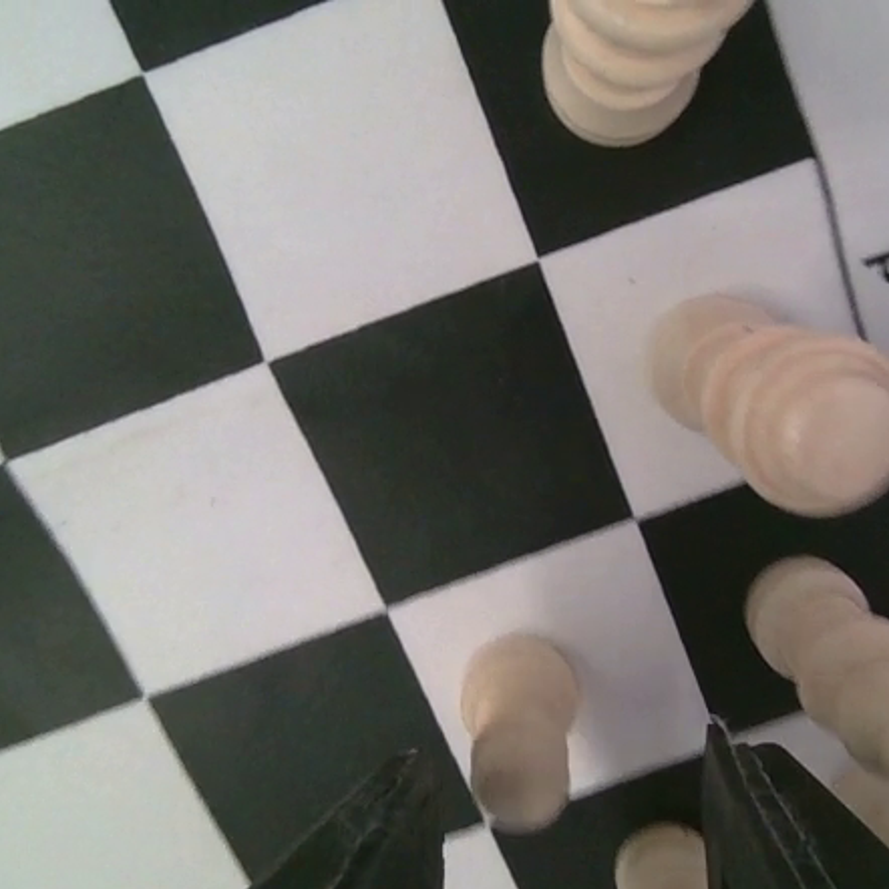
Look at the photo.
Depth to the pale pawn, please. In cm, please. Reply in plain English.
It's 10.4 cm away.
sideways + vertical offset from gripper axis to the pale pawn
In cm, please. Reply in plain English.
It needs 0.9 cm to the left and 0.0 cm up.
